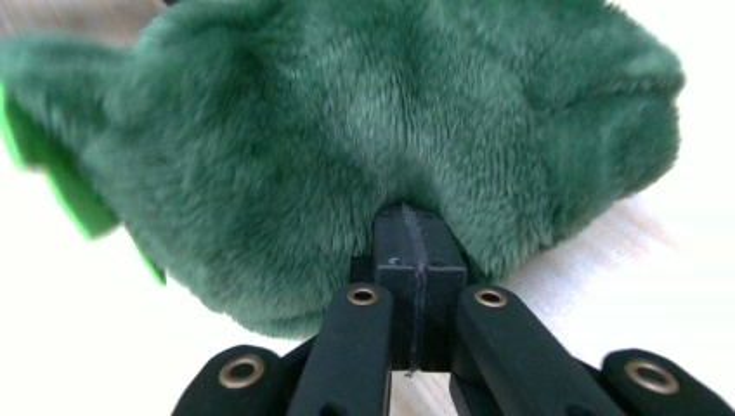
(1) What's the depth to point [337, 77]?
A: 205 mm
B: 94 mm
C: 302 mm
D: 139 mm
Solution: B: 94 mm
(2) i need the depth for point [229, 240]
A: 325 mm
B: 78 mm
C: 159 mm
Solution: B: 78 mm
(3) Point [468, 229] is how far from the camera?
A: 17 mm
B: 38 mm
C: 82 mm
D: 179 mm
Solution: C: 82 mm
